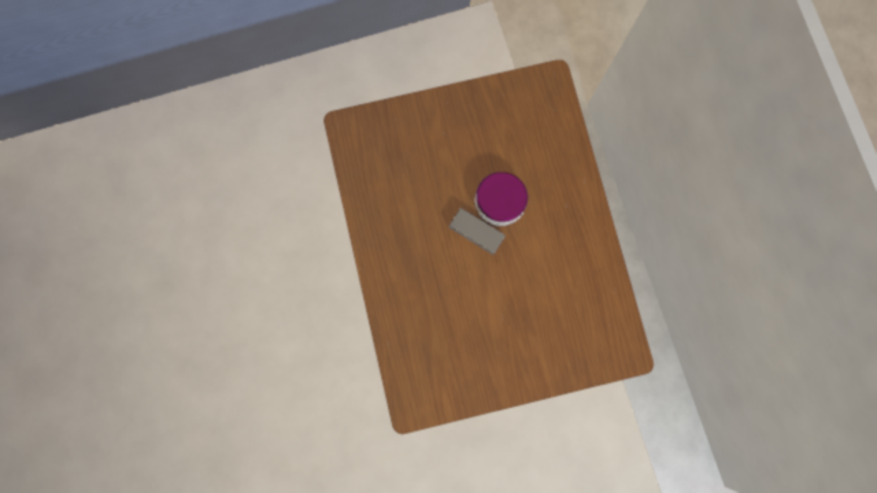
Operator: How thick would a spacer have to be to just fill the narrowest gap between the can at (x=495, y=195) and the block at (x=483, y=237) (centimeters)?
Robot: 0.7
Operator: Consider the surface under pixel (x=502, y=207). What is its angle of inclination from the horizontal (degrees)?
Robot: 0
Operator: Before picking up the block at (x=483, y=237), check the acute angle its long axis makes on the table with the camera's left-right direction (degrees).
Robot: 32
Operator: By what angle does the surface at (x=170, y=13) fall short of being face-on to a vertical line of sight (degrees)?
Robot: 90
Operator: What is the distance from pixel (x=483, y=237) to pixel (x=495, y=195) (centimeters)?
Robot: 7.2
